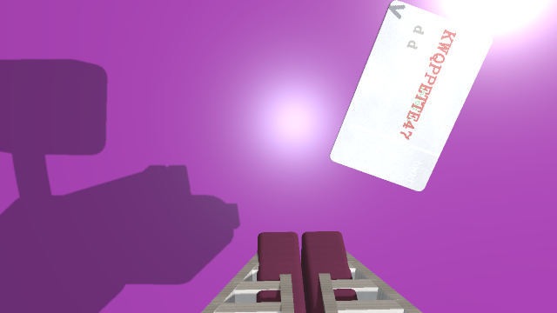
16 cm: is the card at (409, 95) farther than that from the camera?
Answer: yes
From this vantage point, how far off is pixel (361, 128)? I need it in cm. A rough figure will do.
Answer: 23 cm
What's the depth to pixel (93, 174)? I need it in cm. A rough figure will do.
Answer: 24 cm
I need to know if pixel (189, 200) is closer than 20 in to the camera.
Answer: yes
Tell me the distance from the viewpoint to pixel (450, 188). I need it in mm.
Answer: 239 mm
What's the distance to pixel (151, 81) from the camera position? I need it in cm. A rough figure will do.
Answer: 23 cm
